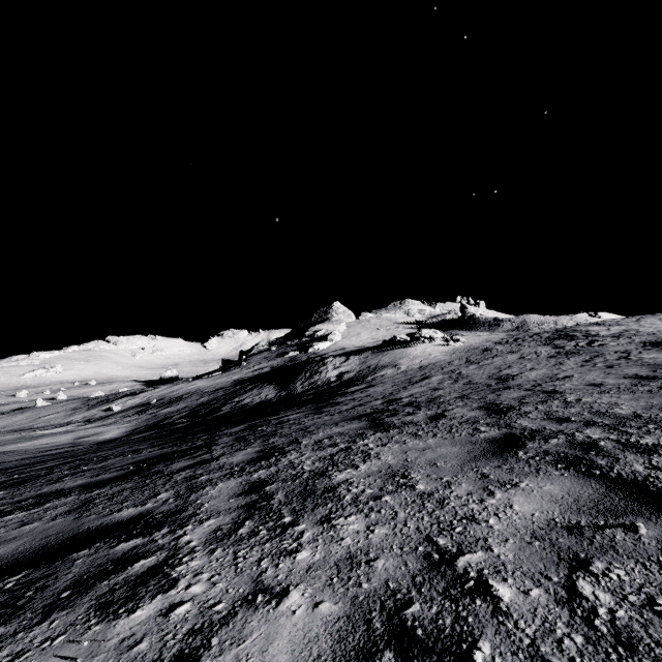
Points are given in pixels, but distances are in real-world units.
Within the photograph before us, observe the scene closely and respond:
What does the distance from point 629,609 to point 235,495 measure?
282 cm

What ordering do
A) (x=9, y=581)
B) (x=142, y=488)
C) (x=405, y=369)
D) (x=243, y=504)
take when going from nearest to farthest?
1. (x=9, y=581)
2. (x=243, y=504)
3. (x=142, y=488)
4. (x=405, y=369)

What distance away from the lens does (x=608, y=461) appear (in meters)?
2.82

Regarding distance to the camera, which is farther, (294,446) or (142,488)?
(294,446)

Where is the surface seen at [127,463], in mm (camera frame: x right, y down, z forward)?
(-3684, 2409, 6000)

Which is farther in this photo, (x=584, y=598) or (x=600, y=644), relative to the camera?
(x=584, y=598)

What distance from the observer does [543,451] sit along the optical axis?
331 cm

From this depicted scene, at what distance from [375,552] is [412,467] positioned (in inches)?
61.9

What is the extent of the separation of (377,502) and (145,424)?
2354 cm

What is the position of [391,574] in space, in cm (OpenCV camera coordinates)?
(31, 123, 167)

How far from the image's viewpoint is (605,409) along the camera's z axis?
15.9 ft

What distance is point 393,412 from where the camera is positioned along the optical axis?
761cm

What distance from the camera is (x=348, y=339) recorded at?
186 ft

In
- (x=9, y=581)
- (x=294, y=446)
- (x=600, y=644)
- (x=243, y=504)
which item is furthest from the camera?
(x=294, y=446)

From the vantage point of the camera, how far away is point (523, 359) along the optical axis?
15.9 metres

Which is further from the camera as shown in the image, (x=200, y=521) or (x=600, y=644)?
(x=200, y=521)

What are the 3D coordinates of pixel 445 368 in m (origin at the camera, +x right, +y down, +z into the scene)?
(5.92, 1.96, 17.14)

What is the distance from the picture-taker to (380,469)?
11.2ft

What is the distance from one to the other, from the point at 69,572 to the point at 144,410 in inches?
1245

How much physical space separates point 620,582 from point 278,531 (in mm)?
1846

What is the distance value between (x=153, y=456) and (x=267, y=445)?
253 cm

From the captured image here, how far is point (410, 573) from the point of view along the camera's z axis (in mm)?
1661

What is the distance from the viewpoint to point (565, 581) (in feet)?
4.84
